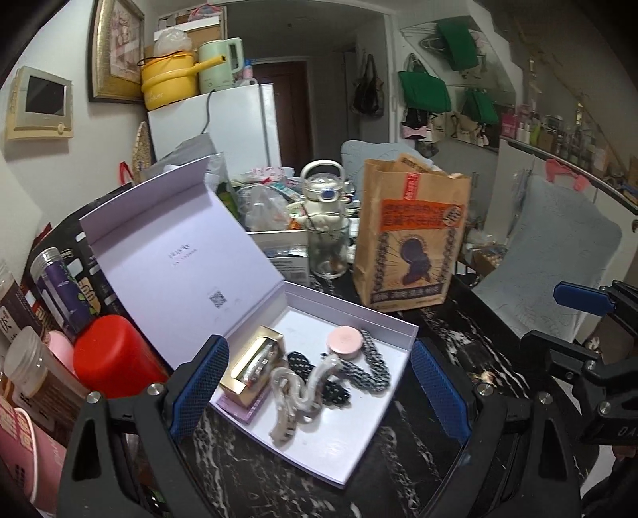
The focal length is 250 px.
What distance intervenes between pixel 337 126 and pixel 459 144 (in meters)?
1.663

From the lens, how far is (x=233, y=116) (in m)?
0.765

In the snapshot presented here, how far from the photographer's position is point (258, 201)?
46.4 centimetres

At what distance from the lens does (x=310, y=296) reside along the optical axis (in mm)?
381

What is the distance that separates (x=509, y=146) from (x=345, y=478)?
184.1 centimetres

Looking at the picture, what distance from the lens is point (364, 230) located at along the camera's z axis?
0.353 meters

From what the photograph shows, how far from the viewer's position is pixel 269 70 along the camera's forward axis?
8.826 ft

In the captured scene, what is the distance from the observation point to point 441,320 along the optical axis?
372 mm

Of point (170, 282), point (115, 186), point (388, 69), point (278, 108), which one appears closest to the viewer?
point (170, 282)

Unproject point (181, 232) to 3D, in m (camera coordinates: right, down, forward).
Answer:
(-0.198, -0.054, 0.313)

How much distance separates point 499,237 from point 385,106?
53.12 inches

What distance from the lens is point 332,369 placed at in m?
0.273

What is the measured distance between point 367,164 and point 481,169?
206.9 centimetres

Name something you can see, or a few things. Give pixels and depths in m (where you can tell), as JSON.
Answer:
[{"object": "glass", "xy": [329, 251]}, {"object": "brown paper bag", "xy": [409, 235], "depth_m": 0.319}, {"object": "checked scrunchie", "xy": [373, 365], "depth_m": 0.296}, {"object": "pink round tin", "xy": [345, 338], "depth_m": 0.334}, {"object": "polka-dot hair tie", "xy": [337, 394]}, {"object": "purple can", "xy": [60, 291]}]

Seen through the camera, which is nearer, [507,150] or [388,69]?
[507,150]

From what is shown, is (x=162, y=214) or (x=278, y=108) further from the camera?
(x=278, y=108)

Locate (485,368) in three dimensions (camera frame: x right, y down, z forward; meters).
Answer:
(0.254, 0.150, 0.284)

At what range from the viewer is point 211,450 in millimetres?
221
